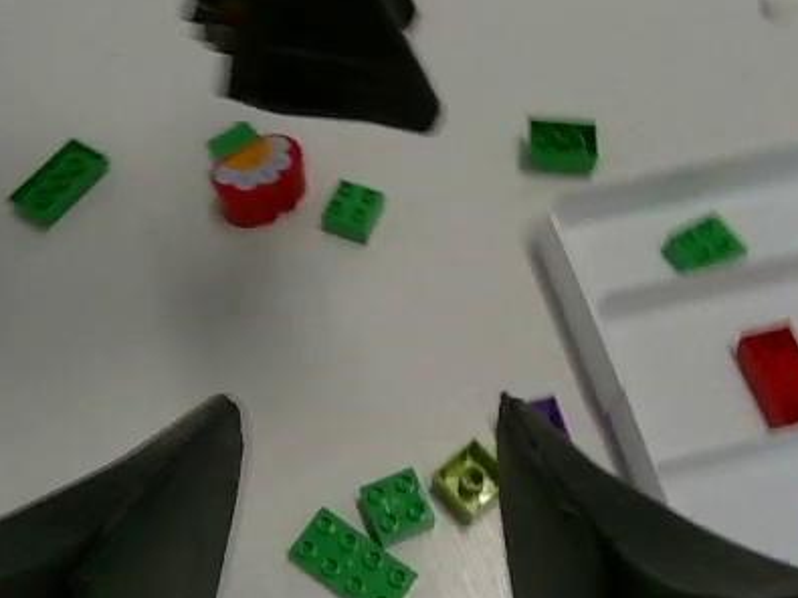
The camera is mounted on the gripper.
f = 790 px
<question>If something were placed exactly halfway between the green brick at [332, 548] and the red lego at [780, 376], would it appear to the right of the green brick at [332, 548]?</question>
<answer>yes</answer>
<question>For the red lego at [780, 376] to be kept by the crop, which half of the frame should be trimmed off, left or right?</question>
<answer>left</answer>
